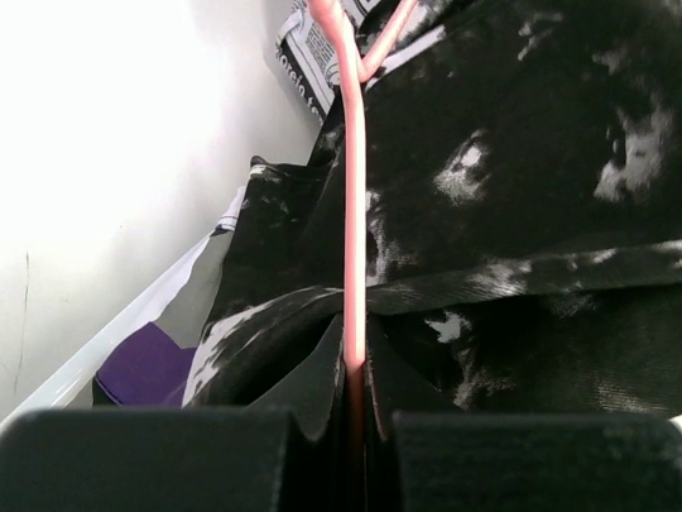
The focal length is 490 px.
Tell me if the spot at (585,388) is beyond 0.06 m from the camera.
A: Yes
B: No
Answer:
A
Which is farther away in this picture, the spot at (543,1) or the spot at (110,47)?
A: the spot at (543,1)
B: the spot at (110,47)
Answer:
B
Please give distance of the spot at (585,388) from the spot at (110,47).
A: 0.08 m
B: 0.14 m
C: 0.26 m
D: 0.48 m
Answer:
D
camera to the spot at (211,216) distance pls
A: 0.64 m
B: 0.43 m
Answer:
B
